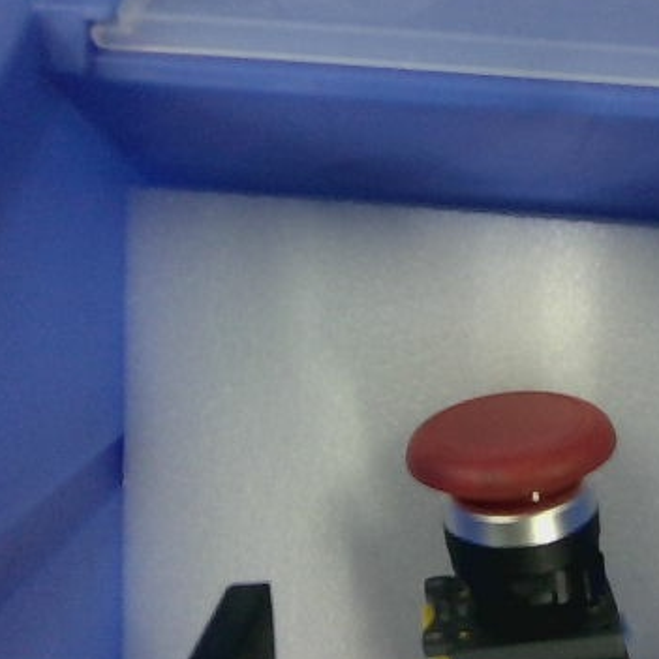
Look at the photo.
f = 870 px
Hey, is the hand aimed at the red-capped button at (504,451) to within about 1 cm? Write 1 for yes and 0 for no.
0
